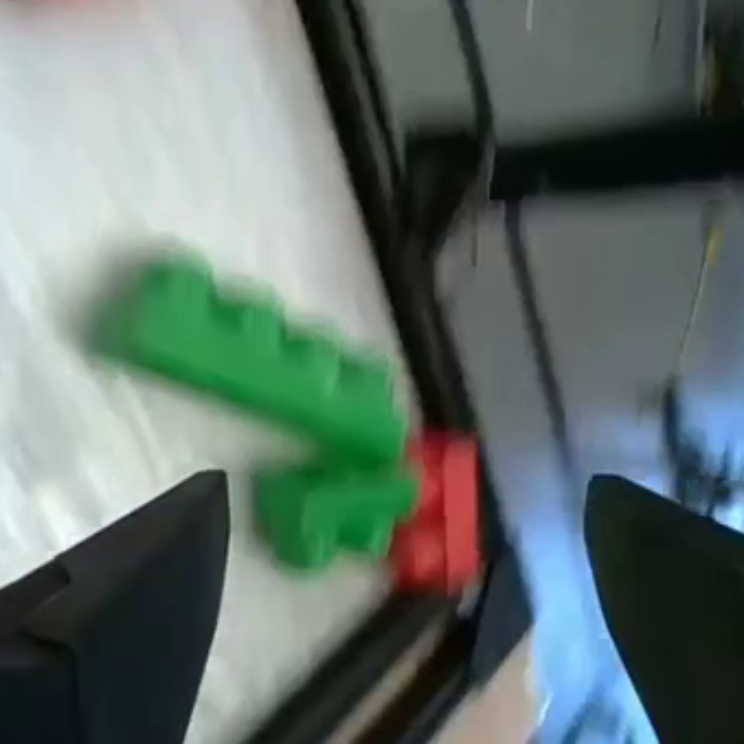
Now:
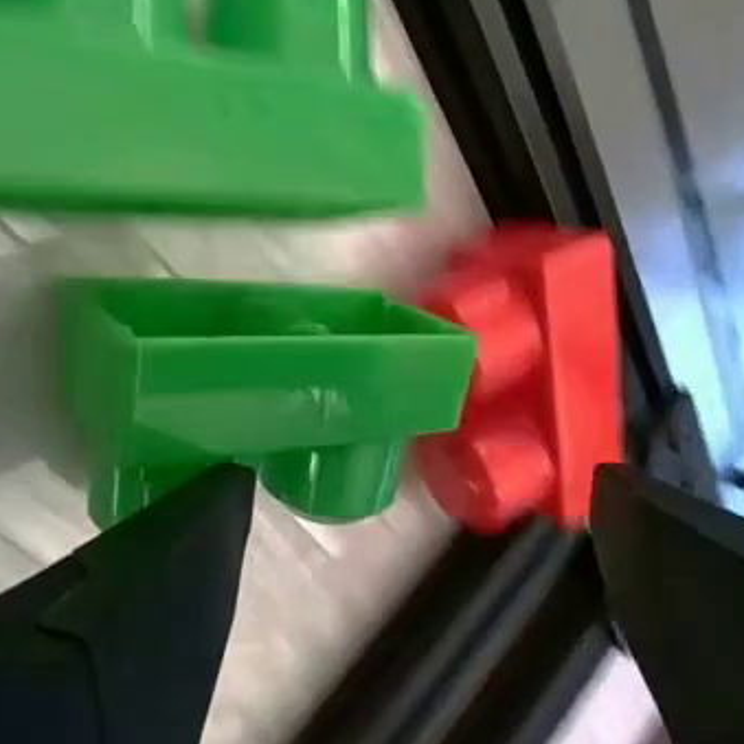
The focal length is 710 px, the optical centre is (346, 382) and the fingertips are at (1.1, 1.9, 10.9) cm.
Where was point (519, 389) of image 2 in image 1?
[429, 513]
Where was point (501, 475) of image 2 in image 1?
[419, 555]
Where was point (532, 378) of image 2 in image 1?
[435, 508]
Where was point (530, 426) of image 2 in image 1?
[433, 535]
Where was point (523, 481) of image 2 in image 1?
[428, 562]
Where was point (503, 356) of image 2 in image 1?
[424, 494]
